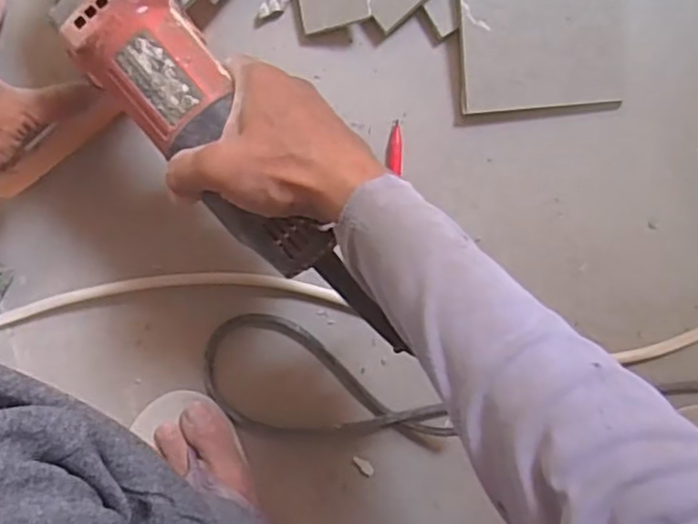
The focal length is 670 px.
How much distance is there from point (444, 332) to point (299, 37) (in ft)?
0.94

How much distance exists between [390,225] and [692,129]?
0.29 metres

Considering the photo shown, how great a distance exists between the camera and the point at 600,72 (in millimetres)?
472

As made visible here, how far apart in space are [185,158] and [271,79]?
0.206ft

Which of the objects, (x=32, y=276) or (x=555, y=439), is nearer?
(x=555, y=439)

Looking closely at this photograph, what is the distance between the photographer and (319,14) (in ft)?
1.56

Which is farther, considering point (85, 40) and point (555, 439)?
point (85, 40)

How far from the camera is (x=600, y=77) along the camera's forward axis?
47.3cm

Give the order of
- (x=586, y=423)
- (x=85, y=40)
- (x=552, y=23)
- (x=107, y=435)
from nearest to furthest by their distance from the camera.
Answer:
(x=107, y=435) < (x=586, y=423) < (x=85, y=40) < (x=552, y=23)

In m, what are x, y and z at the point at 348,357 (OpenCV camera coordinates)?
(-0.001, 0.072, 0.508)

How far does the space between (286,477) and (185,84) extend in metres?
0.31

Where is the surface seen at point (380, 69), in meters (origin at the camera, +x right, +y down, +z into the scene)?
(0.024, -0.142, 0.489)

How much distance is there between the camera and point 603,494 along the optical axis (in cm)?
24.5

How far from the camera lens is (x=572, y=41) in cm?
46.5

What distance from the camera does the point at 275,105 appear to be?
346mm

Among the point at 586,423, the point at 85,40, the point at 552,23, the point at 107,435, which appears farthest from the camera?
the point at 552,23

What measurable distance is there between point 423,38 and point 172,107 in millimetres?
207

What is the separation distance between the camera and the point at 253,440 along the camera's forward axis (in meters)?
0.51

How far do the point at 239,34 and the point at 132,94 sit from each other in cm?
15.1

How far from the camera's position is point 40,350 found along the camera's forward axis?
1.699ft

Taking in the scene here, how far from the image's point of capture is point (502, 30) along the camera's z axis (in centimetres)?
46.6

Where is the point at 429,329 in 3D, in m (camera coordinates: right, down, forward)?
(0.036, 0.030, 0.298)

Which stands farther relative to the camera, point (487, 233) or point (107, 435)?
point (487, 233)
